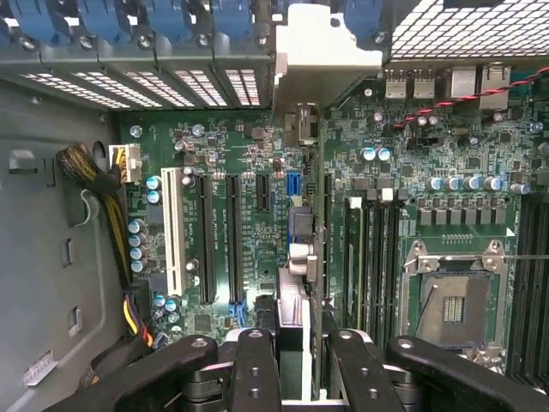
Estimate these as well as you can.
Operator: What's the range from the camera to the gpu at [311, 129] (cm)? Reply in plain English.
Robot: The gpu at [311, 129] lies at roughly 12 centimetres from the camera.
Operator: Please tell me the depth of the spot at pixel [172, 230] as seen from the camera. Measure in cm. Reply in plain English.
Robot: The spot at pixel [172, 230] has a depth from the camera of 23 centimetres.
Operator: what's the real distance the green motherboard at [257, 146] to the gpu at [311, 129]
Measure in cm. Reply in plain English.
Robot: Measured in 3D, the distance from the green motherboard at [257, 146] to the gpu at [311, 129] is 11 centimetres.
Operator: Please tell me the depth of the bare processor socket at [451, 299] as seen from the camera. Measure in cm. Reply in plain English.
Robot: The depth of the bare processor socket at [451, 299] is 24 centimetres.
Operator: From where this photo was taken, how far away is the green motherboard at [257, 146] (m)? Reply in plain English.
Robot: Relative to the camera, the green motherboard at [257, 146] sits at a depth of 0.23 metres.
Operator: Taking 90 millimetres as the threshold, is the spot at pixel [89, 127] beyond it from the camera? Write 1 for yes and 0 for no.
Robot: 1
